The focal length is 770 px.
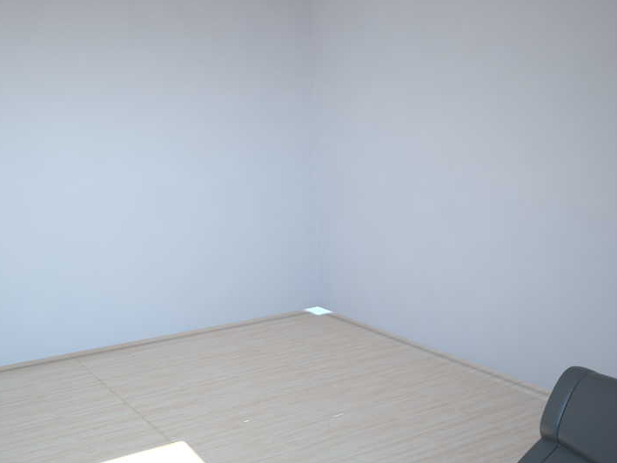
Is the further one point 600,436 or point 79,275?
point 79,275

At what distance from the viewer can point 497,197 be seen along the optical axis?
524 centimetres

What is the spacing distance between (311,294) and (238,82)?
2060mm

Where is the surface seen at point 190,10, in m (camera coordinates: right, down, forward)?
(-0.95, -1.77, 6.16)

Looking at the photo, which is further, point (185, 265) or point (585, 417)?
point (185, 265)

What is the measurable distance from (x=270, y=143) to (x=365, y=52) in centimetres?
115

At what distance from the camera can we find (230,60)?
21.0ft

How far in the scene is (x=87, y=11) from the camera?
225 inches

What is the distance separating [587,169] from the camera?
4.63m

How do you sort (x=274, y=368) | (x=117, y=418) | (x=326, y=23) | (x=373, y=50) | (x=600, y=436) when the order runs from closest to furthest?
(x=600, y=436) → (x=117, y=418) → (x=274, y=368) → (x=373, y=50) → (x=326, y=23)

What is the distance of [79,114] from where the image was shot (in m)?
5.77

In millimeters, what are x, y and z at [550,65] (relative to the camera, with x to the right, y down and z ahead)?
(1488, -1021, 4772)

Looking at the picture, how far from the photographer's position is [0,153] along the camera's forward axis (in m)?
5.49

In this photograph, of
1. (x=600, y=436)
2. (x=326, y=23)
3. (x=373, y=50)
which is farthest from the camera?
(x=326, y=23)

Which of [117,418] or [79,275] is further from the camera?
[79,275]

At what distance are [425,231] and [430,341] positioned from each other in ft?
2.79

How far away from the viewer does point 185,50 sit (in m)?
6.18

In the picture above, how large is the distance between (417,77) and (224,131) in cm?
170

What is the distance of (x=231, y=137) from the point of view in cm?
651

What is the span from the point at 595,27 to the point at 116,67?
3433mm

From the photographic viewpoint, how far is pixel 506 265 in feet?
17.2

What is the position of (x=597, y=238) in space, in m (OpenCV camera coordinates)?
(1.72, 0.04, 4.62)

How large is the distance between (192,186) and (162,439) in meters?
2.48
